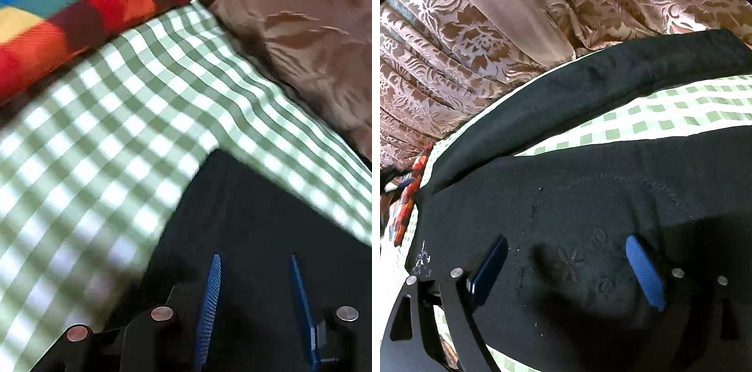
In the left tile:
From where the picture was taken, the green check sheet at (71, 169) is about 19.1 centimetres away.
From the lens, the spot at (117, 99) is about 22.3 centimetres away.
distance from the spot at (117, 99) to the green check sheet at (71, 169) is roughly 7.0 centimetres
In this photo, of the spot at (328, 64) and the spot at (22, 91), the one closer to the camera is the spot at (22, 91).
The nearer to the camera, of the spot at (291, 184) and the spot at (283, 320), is the spot at (283, 320).
